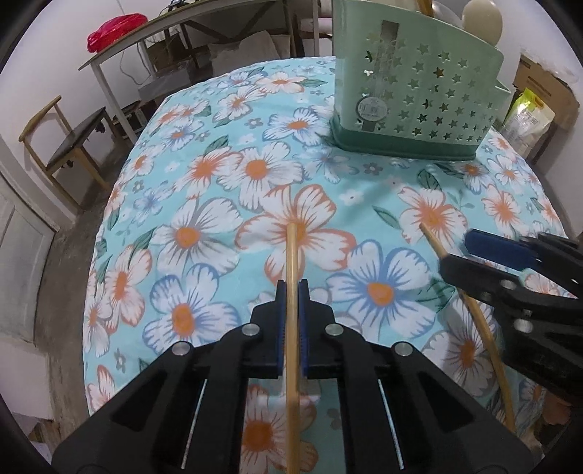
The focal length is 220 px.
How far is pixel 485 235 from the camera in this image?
11.1 cm

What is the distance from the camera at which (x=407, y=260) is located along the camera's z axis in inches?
5.28

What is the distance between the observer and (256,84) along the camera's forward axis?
10.09 inches

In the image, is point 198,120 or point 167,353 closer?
point 167,353

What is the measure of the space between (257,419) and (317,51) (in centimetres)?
174.0

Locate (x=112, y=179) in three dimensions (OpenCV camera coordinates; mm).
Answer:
(-1131, -330, 1034)

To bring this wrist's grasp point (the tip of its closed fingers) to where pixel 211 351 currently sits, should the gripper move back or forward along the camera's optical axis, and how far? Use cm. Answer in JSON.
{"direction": "back", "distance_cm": 6.4}

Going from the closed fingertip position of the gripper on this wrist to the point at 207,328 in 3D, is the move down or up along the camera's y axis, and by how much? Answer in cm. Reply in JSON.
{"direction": "down", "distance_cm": 2.3}

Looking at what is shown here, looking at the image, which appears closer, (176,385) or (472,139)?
(176,385)

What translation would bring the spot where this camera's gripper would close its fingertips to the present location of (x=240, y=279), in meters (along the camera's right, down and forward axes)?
(-0.032, -0.005, 0.004)

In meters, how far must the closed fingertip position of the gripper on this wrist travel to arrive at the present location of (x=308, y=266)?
0.018

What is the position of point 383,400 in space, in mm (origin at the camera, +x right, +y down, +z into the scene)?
(25, 47, 46)

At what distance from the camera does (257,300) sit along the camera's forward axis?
0.128m

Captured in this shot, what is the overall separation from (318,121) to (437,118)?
122 millimetres

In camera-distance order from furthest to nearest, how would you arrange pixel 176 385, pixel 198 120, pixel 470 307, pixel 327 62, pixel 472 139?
pixel 327 62 → pixel 198 120 → pixel 472 139 → pixel 470 307 → pixel 176 385

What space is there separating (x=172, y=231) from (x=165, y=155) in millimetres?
125

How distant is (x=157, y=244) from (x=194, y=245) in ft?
0.098

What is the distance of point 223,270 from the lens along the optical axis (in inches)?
5.45

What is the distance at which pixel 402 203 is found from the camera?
15.7 centimetres

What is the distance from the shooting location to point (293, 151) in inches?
7.23

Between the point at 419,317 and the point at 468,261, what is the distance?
0.045 meters

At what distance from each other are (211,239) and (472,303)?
0.610ft

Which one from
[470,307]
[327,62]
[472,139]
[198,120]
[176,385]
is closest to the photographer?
[176,385]

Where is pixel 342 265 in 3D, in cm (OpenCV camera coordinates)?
(3.1, 2.1, 13.5)

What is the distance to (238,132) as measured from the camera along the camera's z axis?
0.690 feet

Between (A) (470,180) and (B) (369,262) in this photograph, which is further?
(A) (470,180)

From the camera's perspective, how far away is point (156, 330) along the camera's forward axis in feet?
0.381
